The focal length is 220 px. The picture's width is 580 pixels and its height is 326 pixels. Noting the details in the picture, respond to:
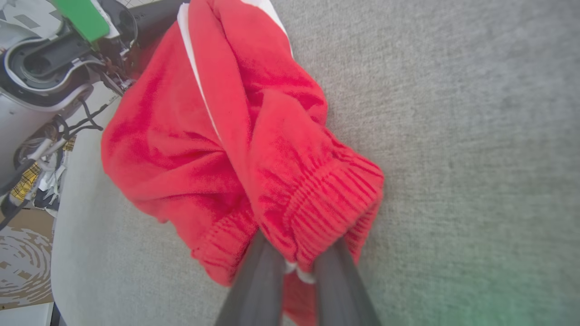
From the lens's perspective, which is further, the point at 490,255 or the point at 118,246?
the point at 118,246

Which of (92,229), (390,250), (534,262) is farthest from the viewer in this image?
(92,229)

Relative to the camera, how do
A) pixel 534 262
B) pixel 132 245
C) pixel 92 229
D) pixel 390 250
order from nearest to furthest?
pixel 534 262
pixel 390 250
pixel 132 245
pixel 92 229

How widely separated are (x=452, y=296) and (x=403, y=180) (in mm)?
39

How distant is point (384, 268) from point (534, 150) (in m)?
0.058

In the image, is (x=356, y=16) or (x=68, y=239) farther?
(x=68, y=239)

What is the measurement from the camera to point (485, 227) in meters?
0.066

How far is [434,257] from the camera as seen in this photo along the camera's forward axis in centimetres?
7.2

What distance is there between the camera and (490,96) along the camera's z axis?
0.069 metres

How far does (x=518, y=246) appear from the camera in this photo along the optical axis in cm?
6.1

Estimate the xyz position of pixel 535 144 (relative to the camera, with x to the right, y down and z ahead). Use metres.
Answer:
(0.069, -0.005, 0.061)

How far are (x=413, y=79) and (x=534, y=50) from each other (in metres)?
0.034

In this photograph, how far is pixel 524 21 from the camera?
65 mm

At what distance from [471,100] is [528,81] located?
0.048 ft

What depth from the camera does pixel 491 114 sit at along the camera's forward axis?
0.224 feet

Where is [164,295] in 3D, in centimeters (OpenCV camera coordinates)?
(-8.4, 8.9, 14.6)

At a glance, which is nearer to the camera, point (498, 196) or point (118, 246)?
point (498, 196)

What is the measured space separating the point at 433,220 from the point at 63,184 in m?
0.469

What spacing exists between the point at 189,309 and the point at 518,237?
0.157m

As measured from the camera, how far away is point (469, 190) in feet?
0.228

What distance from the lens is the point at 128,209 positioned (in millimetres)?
187

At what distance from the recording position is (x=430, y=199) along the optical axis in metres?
0.075

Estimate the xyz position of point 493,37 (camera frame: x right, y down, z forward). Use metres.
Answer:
(0.066, -0.041, 0.070)
